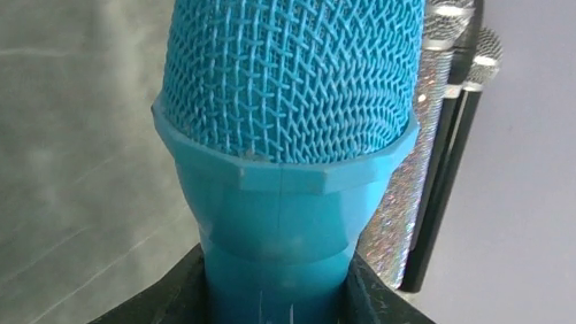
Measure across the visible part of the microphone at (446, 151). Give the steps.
Actual span: about 20.1 cm
Edges: (407, 263), (490, 29)
Span in the image = sqrt((490 - 407)^2 + (263 - 29)^2) = 248 px
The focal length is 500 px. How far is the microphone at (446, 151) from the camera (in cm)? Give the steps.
Distance = focal length * actual span / span in the image = 500 * 20.1 / 248 = 40.5 cm
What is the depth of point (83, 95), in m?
0.171
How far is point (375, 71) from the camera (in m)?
0.083
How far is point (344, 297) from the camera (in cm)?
11.3
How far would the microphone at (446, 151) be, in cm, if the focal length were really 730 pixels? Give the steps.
Distance = focal length * actual span / span in the image = 730 * 20.1 / 248 = 59.2 cm
